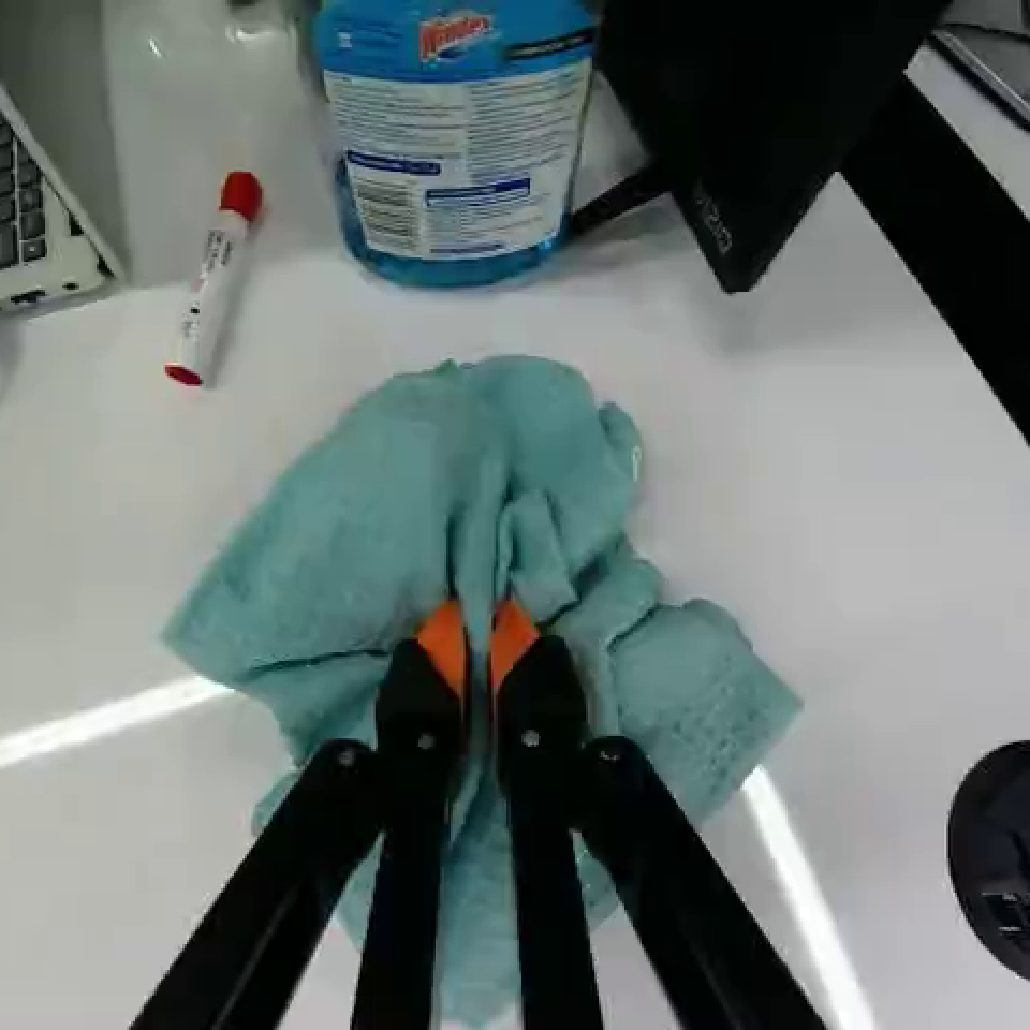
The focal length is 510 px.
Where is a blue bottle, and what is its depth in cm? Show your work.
Pixel: (455, 179)
Edge pixels: (337, 143), (582, 143)
Apparent size = 582 - 337 = 245 px
Physical size ~ 9.6 cm
Distance = focal length * physical size / apparent size = 510 * 9.6 / 245 = 20.0 cm
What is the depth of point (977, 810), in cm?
19.7
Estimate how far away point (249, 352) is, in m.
0.250
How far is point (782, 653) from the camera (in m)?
0.214
